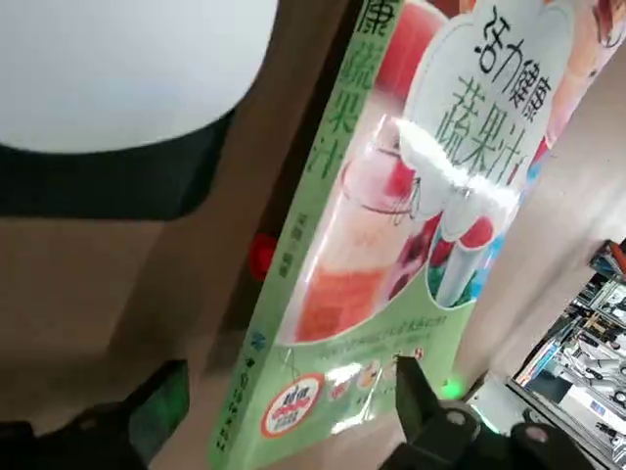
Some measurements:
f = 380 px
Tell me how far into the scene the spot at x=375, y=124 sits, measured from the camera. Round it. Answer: Estimated at 0.11 m.
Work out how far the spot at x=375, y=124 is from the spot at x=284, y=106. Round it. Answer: ~0.03 m
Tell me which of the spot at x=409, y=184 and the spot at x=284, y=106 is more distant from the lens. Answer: Looks like the spot at x=409, y=184.
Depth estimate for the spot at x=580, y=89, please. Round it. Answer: Maybe 0.20 m.
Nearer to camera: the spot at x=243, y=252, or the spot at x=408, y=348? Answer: The spot at x=243, y=252 is in front.
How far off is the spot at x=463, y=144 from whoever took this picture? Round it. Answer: 0.15 m, roughly.
